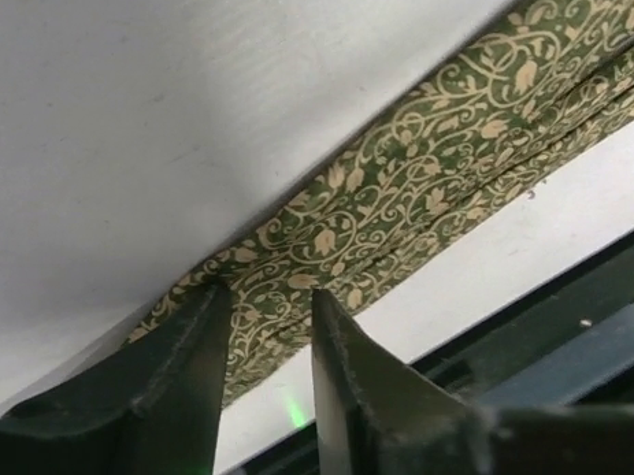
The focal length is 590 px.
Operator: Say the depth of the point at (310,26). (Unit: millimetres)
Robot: 101mm
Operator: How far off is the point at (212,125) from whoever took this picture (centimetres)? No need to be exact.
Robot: 11cm
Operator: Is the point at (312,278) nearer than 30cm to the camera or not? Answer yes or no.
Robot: yes
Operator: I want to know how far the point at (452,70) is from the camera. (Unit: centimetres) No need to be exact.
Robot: 13cm
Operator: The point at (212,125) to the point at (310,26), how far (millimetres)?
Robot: 24mm
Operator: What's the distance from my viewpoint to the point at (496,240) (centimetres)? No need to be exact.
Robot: 22cm
